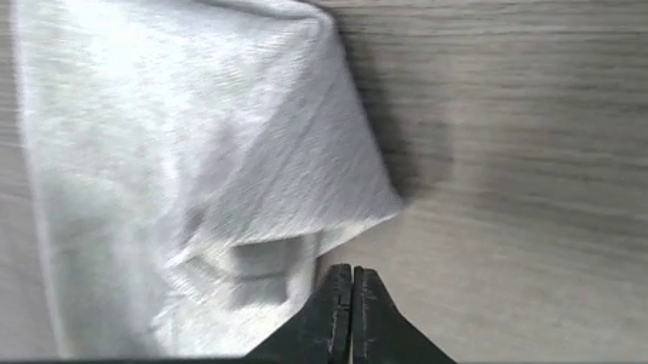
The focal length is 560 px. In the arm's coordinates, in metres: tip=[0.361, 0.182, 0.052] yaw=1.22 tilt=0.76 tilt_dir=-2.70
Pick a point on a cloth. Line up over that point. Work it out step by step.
Cloth: at (207, 224)
Where the gripper would land: (425, 231)
Gap right in the picture: about -0.038 m
Gap up in the picture: about 0.012 m
Picture right, in the arm's axes = (cos(yaw), sin(yaw)) = (cos(1.22), sin(1.22)) = (0.344, 0.939)
Picture up, in the arm's axes = (-sin(yaw), cos(yaw)) = (-0.939, 0.344)
Move = gap right * picture right + gap up * picture up = -0.038 * (0.344, 0.939) + 0.012 * (-0.939, 0.344) = (-0.024, -0.032) m
New position = tip + move = (0.361, 0.182) + (-0.024, -0.032) = (0.337, 0.150) m
Length of the move = sqrt((-0.024)^2 + (-0.032)^2) = 0.040 m
Lined up to begin with (within 0.02 m)? 0.040 >= 0.02, so no
